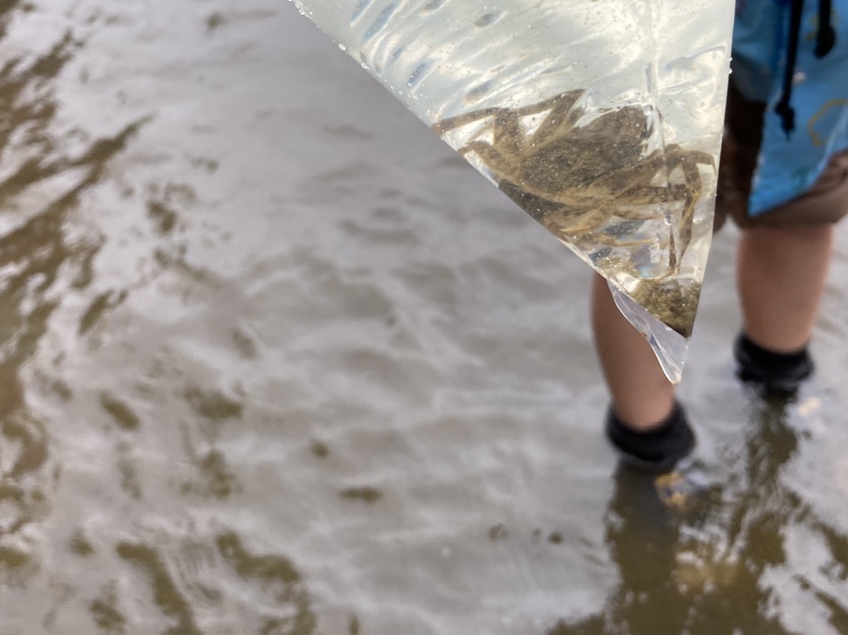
[request] how much further is pixel column 219, row 185 than pixel column 545, row 411 from the cam
1. 261 millimeters
2. 127 millimeters
[reply] 1. 261 millimeters
[request] Hey, which is nearer the camera, pixel column 483, row 79 or pixel column 11, row 163?
1. pixel column 11, row 163
2. pixel column 483, row 79
[reply] 2. pixel column 483, row 79
[request] What distance separates the black water shoe at pixel column 652, row 442 from the camera?
1. 1623 millimeters
2. 1049 millimeters
[reply] 2. 1049 millimeters
[request] what is distance between pixel column 483, row 79 and the black water shoe at pixel column 652, row 442
1. 565 millimeters
2. 984 millimeters
[reply] 1. 565 millimeters
[request] Pixel column 545, row 411 and pixel column 11, row 163: distance?
1. 723 millimeters
2. 1227 millimeters
[reply] 1. 723 millimeters
